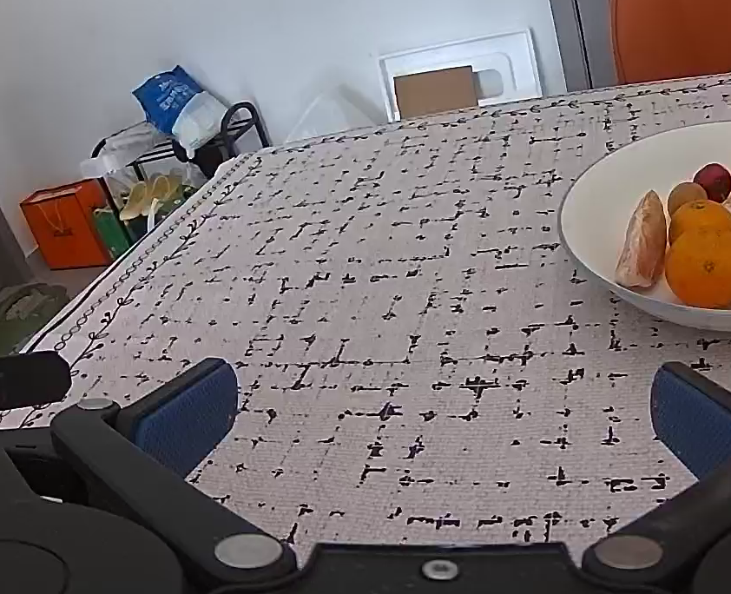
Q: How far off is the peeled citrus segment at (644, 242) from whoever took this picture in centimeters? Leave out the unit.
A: 30.1
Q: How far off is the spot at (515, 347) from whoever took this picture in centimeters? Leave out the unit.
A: 32.6
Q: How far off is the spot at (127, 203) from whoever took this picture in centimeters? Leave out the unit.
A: 223.6
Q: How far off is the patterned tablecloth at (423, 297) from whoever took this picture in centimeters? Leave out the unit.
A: 39.2
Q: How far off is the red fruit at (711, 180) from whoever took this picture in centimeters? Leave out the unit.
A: 34.8
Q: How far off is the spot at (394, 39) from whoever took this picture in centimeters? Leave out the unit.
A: 180.8
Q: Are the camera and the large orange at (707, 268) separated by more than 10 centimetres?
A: Yes
